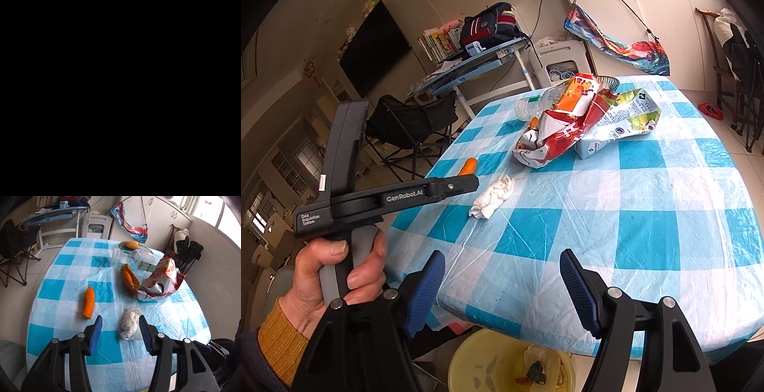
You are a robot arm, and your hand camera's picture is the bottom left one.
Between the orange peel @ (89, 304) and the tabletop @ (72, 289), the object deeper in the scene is the tabletop.
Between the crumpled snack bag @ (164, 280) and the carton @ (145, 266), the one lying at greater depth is the carton.
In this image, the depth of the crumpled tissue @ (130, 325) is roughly 14.2 cm.
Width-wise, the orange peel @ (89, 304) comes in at 2.0 cm.
